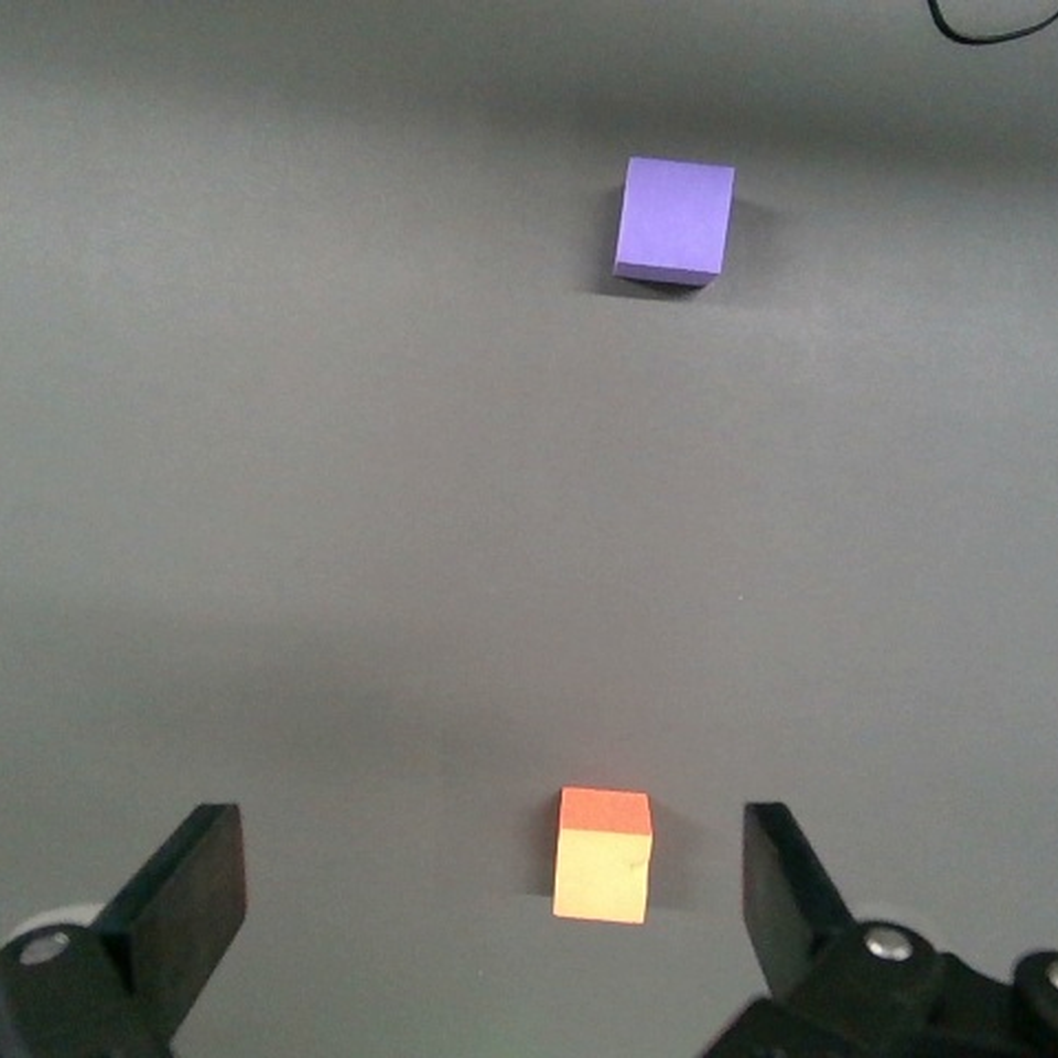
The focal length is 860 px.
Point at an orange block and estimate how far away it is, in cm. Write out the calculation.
Location: (607, 832)
Edge pixels: (598, 920), (609, 793)
Apparent size = √((609 − 598)² + (920 − 793)²) = 127 px
True size ≈ 8.2 cm
Depth = focal length × true size / apparent size = 860 × 8.2 / 127 = 55.5 cm
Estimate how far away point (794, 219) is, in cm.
54.7
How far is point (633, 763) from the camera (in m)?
0.60
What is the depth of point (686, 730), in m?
0.60
